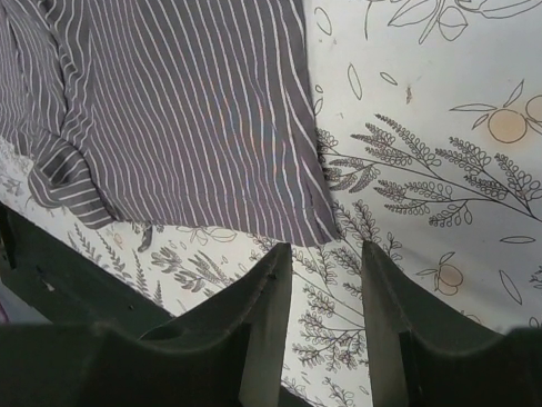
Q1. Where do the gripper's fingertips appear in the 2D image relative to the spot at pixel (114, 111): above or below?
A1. Below

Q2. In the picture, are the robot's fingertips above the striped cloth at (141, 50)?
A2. No

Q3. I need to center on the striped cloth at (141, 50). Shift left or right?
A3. Left

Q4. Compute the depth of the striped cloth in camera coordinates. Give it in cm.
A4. 21.8 cm

